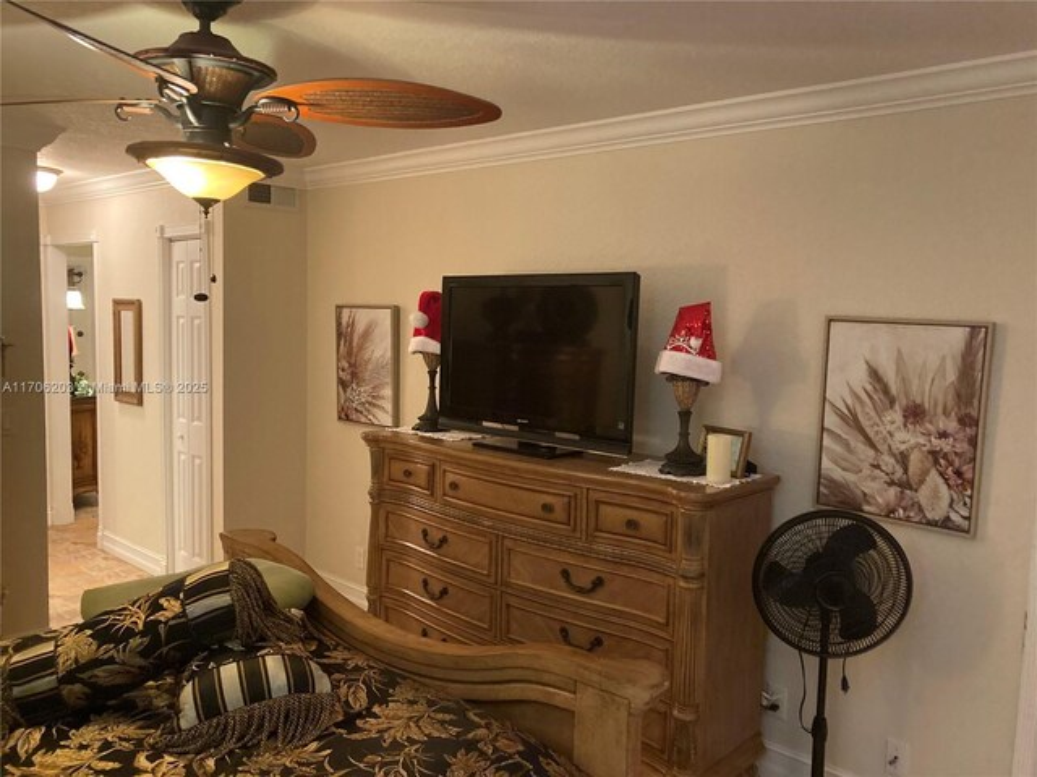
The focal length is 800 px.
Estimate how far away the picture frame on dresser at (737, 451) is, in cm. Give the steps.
Opposite edges: (732, 428), (732, 478)
True size: about 17.8 cm
Apparent size = 478 - 428 = 50 px
Distance from the camera = focal length * true size / apparent size = 800 * 17.8 / 50 = 284.8 cm
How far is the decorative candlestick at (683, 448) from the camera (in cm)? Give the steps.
Opposite edges: (688, 377), (681, 477)
True size: about 35.2 cm
Apparent size = sqrt((688 - 681)^2 + (477 - 377)^2) = 100 px
Distance from the camera = focal length * true size / apparent size = 800 * 35.2 / 100 = 281.6 cm
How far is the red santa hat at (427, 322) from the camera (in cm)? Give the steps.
Opposite edges: (426, 290), (424, 354)
True size: about 30.0 cm
Apparent size = sqrt((426 - 424)^2 + (354 - 290)^2) = 64 px
Distance from the camera = focal length * true size / apparent size = 800 * 30.0 / 64 = 375.0 cm
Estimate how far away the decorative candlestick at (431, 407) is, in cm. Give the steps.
Opposite edges: (434, 353), (425, 432)
True size: about 37.4 cm
Apparent size = sqrt((434 - 425)^2 + (432 - 353)^2) = 80 px
Distance from the camera = focal length * true size / apparent size = 800 * 37.4 / 80 = 374.0 cm
